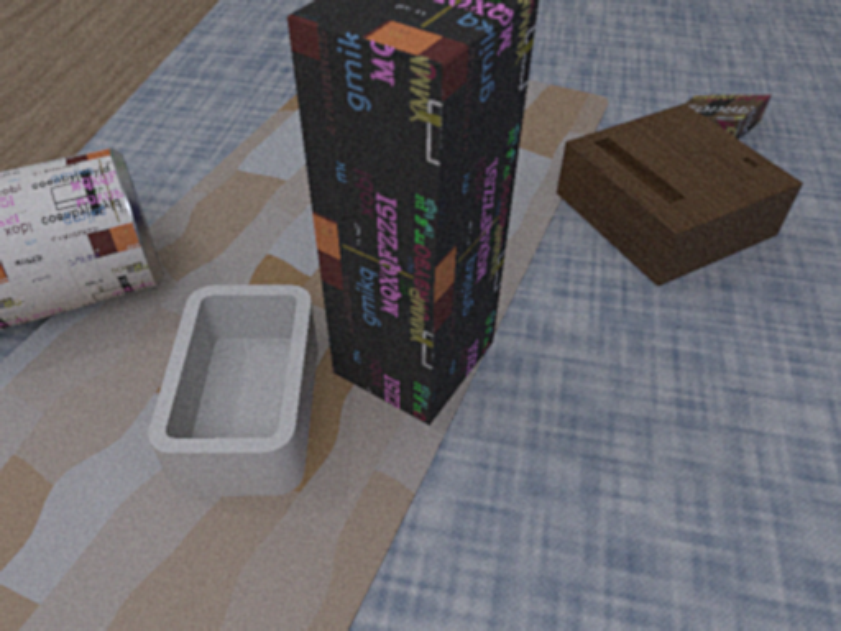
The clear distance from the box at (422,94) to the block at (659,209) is 10 cm.
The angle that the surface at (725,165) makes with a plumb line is 90 degrees.
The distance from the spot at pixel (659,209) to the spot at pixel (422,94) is 21 cm.
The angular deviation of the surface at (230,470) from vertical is 0 degrees.
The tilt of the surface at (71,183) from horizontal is 15 degrees.
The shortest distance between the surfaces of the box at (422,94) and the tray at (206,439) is 1 cm.
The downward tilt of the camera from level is 47 degrees.
